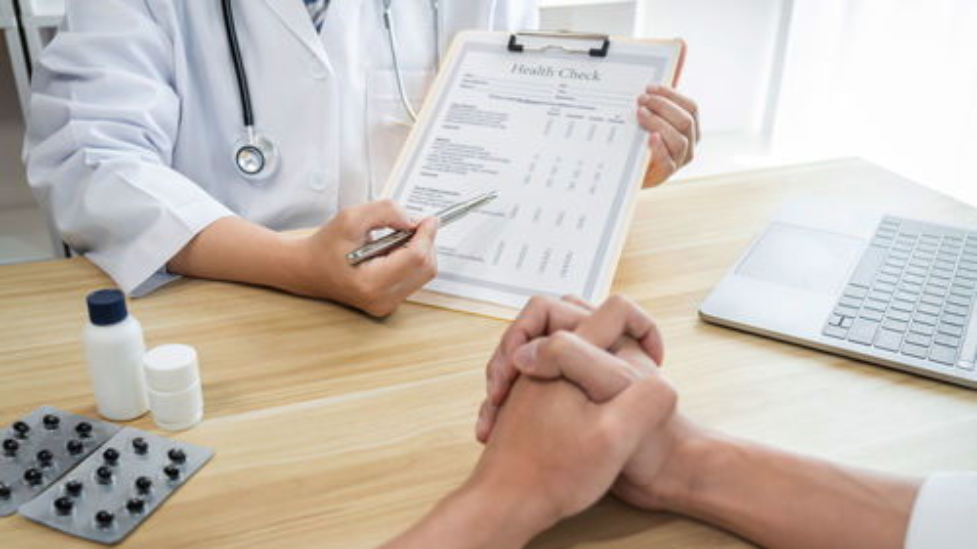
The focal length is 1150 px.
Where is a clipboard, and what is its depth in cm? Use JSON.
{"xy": [516, 55], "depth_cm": 105.3}
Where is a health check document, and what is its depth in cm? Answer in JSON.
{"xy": [532, 167], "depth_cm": 100.5}
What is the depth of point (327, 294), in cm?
96.2
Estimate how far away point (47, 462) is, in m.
0.770
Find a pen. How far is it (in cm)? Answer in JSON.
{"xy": [407, 235], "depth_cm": 94.2}
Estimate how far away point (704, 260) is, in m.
1.039
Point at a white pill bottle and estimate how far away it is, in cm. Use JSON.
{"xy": [116, 356], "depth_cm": 79.8}
